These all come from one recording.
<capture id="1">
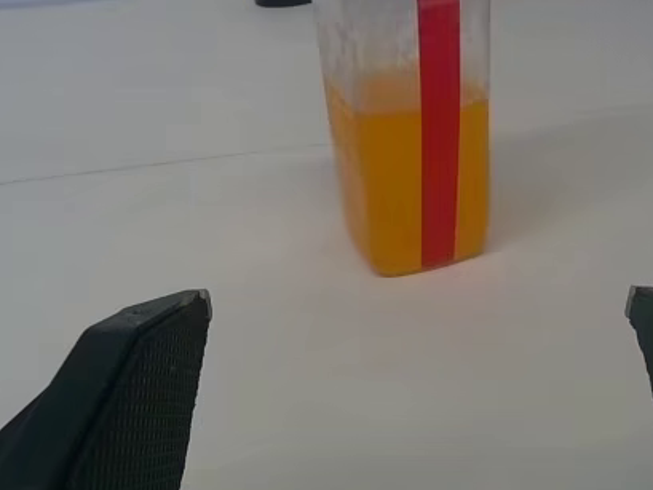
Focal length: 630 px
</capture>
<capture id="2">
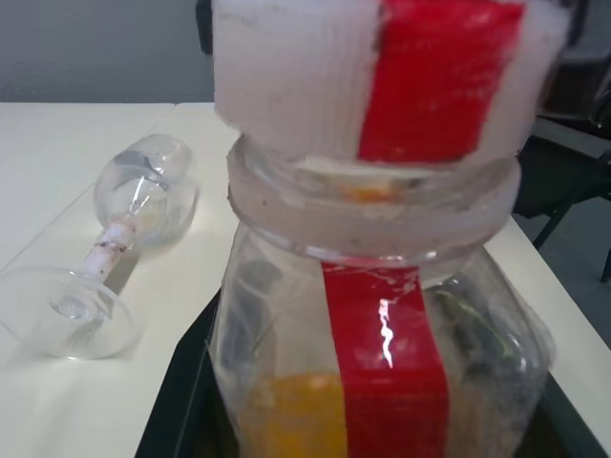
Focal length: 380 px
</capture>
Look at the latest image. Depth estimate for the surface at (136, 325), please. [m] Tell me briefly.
Looks like 0.248 m.

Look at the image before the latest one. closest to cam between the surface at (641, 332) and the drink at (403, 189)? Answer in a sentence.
That would be the surface at (641, 332).

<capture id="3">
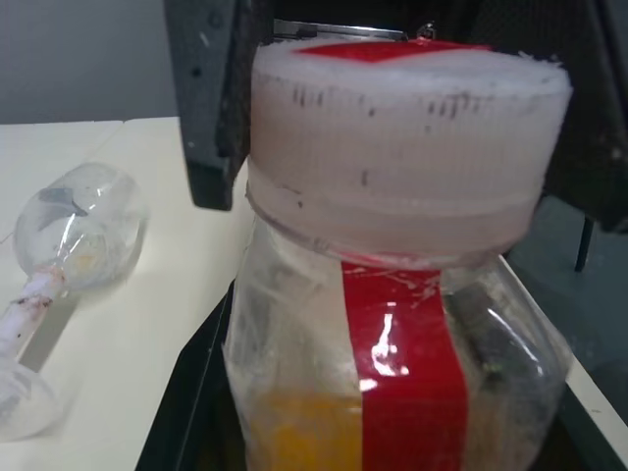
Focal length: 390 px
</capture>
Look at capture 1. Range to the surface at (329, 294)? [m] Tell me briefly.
Somewhere near 0.222 m.

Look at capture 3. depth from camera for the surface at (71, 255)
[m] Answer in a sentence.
The depth is 0.254 m.

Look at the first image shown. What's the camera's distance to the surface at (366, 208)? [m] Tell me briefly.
Roughly 0.197 m.

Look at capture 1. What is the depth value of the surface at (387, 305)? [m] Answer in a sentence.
It's 0.213 m away.

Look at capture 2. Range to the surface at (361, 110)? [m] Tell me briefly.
Close to 0.112 m.

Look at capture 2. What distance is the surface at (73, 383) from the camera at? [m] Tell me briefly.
Roughly 0.215 m from the viewpoint.

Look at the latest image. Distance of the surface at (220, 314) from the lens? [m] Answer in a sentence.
It's 0.073 m away.

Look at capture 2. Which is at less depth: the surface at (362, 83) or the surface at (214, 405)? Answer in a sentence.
The surface at (214, 405) sits closer.

